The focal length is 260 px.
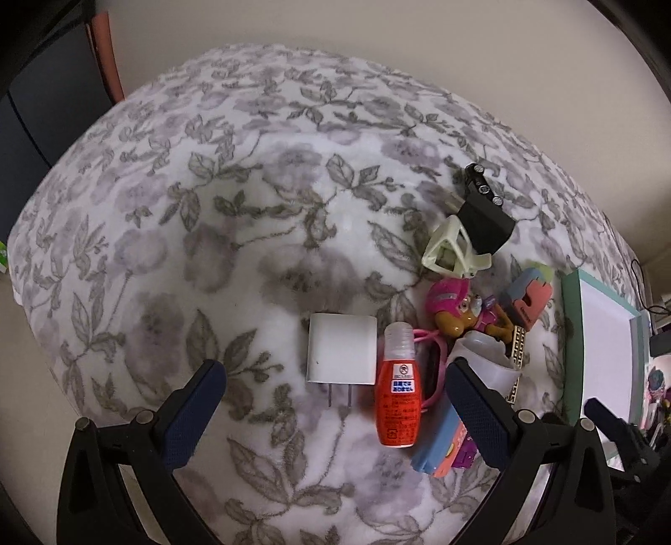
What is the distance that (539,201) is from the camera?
0.832ft

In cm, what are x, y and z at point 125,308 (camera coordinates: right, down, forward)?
(-17.0, 1.7, 15.9)

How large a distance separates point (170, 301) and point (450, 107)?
471mm

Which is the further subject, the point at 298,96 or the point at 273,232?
the point at 298,96

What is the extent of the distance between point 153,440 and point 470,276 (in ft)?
0.693

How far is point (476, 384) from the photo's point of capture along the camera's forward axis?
0.082m

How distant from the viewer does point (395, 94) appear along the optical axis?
12.16 inches

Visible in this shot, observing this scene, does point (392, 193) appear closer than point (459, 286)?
No

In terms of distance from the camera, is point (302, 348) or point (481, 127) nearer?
point (302, 348)

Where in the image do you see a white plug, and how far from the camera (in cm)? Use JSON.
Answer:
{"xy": [341, 349], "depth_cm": 14.5}

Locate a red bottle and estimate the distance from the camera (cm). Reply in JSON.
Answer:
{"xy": [397, 398], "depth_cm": 13.2}

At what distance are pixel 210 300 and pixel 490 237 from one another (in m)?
0.232

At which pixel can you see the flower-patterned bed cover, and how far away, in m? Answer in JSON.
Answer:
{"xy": [201, 235], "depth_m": 0.189}

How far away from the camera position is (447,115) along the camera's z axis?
305 mm

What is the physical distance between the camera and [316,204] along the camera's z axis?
210mm

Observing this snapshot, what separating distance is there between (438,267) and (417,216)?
0.203ft

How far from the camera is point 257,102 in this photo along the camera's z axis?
0.268 metres

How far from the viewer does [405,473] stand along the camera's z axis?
142 millimetres

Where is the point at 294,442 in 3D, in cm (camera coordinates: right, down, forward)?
(-2.6, 10.0, 14.4)

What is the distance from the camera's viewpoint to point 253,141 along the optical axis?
233 millimetres
